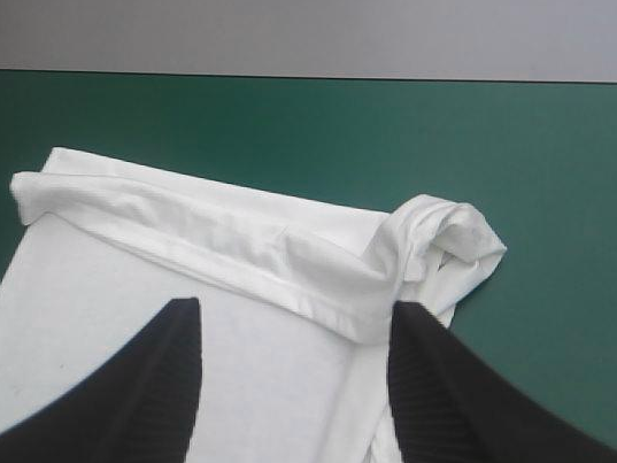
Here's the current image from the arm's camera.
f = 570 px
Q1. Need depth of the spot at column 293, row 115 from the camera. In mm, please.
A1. 523 millimeters

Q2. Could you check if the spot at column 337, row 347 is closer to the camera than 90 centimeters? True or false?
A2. True

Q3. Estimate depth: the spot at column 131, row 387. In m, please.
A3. 0.084 meters

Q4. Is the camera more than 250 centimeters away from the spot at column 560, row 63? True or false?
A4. False

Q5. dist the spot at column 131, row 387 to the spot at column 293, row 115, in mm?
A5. 458 millimeters

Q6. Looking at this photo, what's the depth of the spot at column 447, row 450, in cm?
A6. 8.6 centimeters

